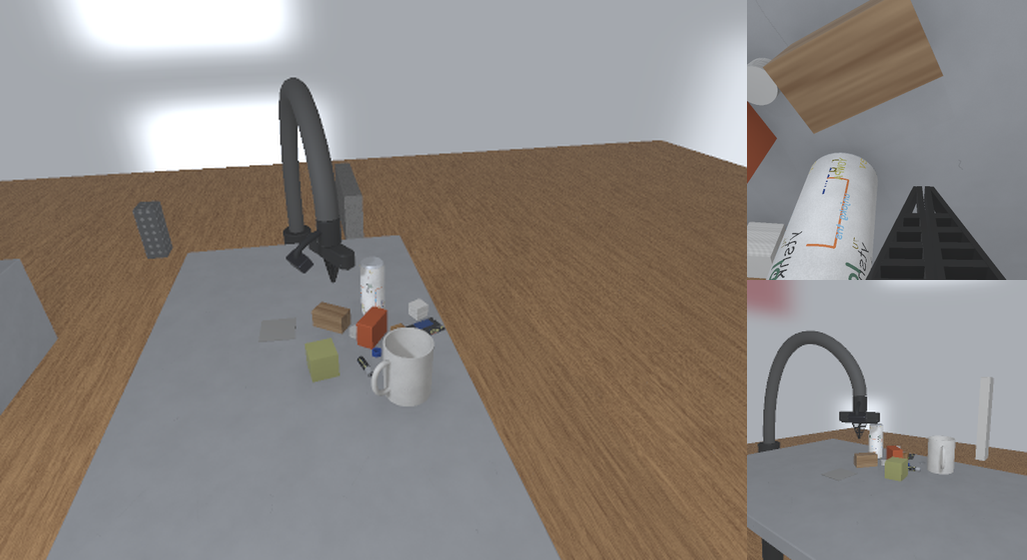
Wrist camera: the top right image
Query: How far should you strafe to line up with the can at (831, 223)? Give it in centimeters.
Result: left 4.4 cm
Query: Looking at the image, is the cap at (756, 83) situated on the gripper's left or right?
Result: left
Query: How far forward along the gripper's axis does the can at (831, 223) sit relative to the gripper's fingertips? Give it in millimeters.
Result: about 23 mm
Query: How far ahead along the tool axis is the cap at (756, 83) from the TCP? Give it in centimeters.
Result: about 7.1 cm
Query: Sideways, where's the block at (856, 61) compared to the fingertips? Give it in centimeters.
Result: left 2.9 cm
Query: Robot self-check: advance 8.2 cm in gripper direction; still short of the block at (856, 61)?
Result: no
